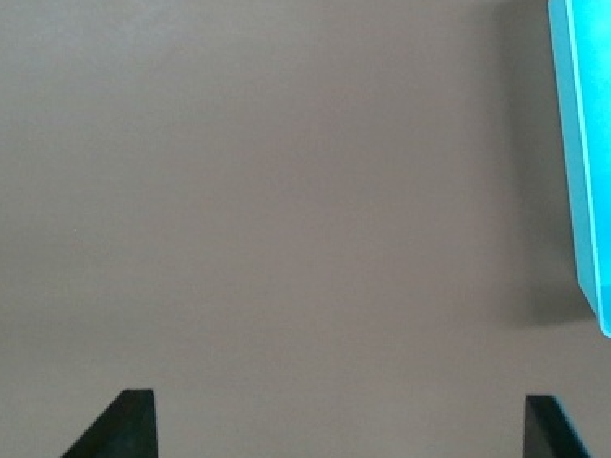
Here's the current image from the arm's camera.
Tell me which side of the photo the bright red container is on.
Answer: It's bright blue, not red, and on the right.
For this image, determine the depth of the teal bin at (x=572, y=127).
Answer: 529 millimeters
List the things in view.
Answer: Part of a blue container, a plain greyish surface, two dark gripper fingertips
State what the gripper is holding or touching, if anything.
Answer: The gripper isn't holding or touching anything visible.
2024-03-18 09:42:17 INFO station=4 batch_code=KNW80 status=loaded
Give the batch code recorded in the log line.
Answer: KNW80
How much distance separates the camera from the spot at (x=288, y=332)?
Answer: 678 millimeters
